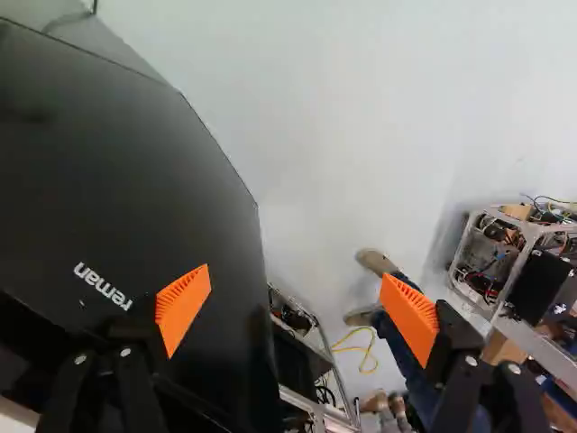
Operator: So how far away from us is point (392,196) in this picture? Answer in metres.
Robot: 1.05 metres
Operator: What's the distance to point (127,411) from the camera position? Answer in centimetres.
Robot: 8 centimetres
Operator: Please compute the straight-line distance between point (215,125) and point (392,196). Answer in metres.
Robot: 0.84 metres
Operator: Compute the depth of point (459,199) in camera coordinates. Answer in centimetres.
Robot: 115 centimetres
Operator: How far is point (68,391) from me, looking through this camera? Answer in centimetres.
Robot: 8 centimetres
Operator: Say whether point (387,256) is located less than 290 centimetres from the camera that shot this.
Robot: yep
